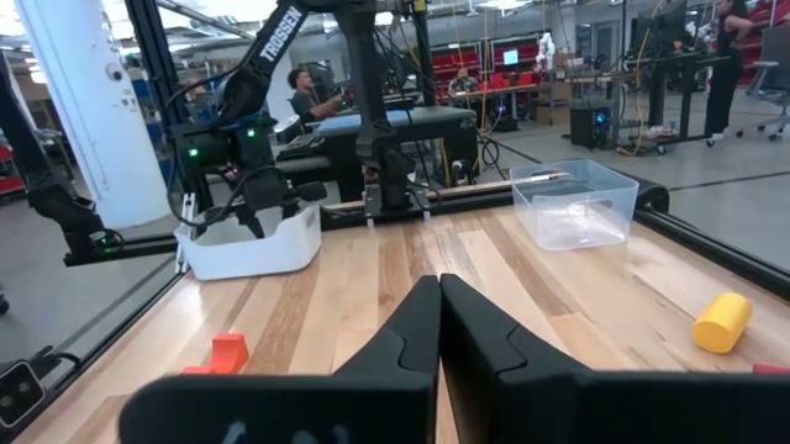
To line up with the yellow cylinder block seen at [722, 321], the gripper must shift right.
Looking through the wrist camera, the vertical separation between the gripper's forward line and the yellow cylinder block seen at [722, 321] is 13.5cm down.
